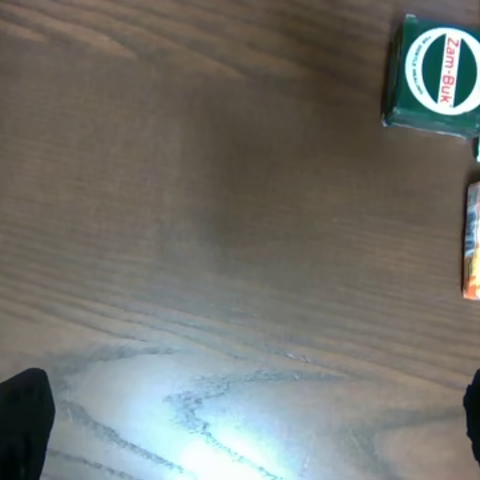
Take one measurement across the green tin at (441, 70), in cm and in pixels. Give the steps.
True size ~ 6.5 cm
Edge pixels: (433, 131), (448, 25)
Apparent size = sqrt((448 - 433)**2 + (131 - 25)**2) = 107 px
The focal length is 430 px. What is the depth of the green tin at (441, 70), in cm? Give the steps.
Depth = focal length * true size / apparent size = 430 * 6.5 / 107 = 26.1 cm
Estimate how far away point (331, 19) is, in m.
0.293
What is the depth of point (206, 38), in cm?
29.0
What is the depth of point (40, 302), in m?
0.276
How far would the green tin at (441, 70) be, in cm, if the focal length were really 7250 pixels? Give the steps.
Depth = focal length * true size / apparent size = 7250 * 6.5 / 107 = 440.4 cm
